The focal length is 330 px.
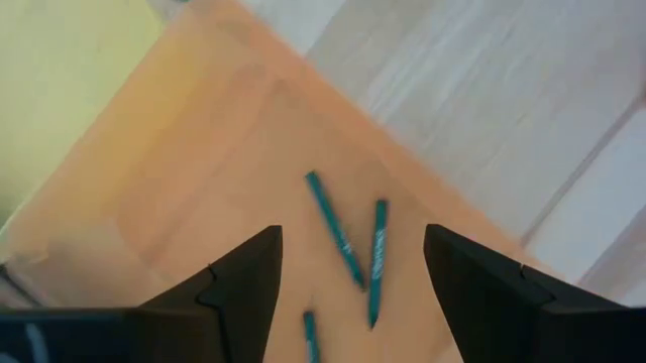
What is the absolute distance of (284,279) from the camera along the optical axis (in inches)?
8.94

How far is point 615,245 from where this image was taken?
209 millimetres

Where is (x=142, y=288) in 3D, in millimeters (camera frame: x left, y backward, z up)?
(133, -235, -76)

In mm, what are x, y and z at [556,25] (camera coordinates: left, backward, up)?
(-148, -207, 102)

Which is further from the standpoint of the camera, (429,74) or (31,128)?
(31,128)

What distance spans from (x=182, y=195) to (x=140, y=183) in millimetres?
32

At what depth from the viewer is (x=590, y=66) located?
20.6cm

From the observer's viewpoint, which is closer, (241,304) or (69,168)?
(241,304)

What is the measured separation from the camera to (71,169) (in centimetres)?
23.7

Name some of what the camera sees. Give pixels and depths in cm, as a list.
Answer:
- orange bin (183, 192): 23.1 cm

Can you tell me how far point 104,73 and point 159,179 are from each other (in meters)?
0.087

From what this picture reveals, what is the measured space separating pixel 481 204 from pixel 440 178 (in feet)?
0.104

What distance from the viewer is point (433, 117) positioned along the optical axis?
0.707 feet

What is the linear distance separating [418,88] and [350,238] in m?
0.110

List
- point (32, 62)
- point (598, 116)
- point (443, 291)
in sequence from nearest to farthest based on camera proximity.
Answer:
1. point (443, 291)
2. point (598, 116)
3. point (32, 62)

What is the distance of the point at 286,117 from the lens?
0.224m

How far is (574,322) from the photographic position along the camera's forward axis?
2.00 inches

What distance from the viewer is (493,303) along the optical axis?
71mm
